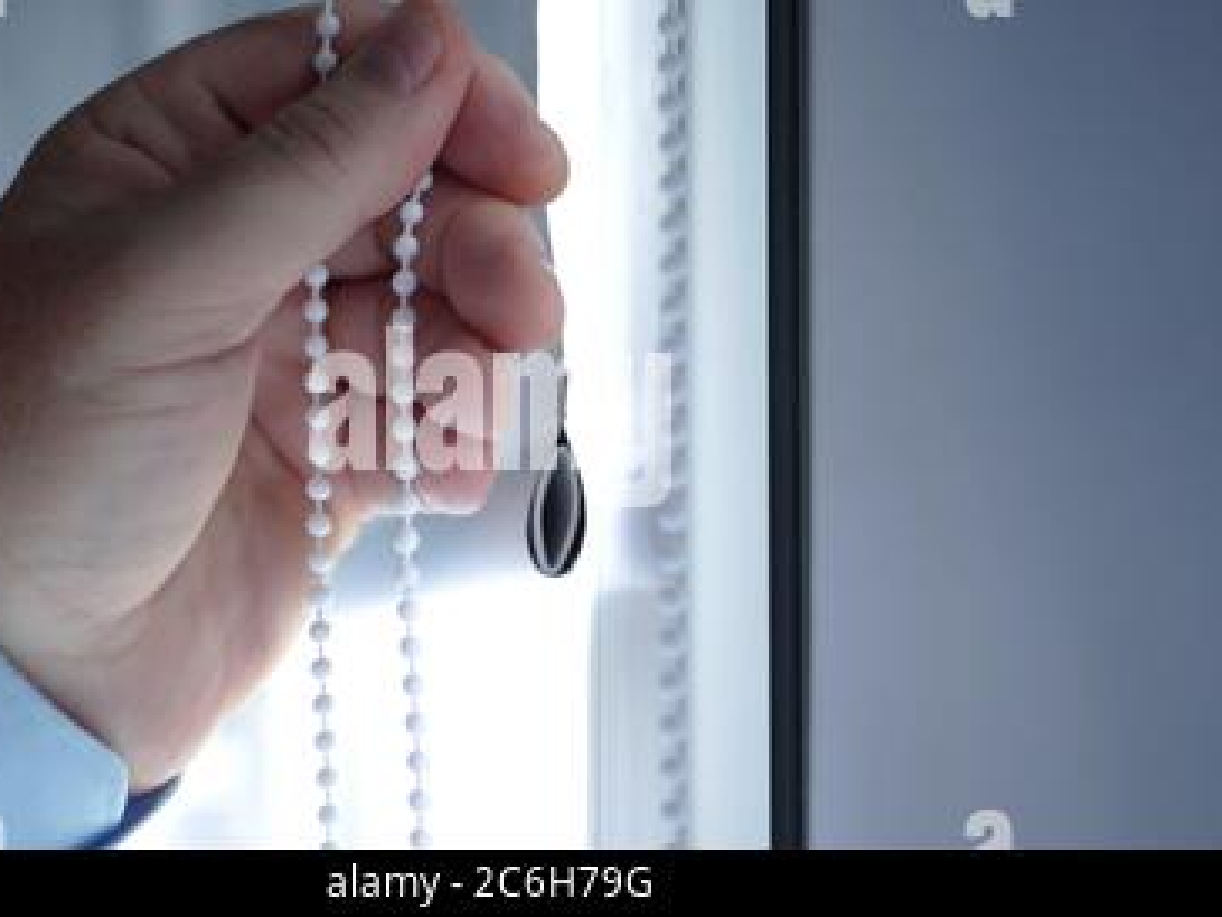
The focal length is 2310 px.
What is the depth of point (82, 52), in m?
0.44
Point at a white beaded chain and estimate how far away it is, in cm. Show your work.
Location: (411, 498)
Opposite edges: (411, 196), (417, 848)
Size in pixels = √((417 - 411)² + (848 - 196)²) = 652 px
Actual size ≈ 11.0 cm
Distance = focal length × actual size / size in pixels = 2310 × 11.0 / 652 = 39.0 cm
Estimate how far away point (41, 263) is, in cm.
39.9
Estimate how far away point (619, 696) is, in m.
0.43
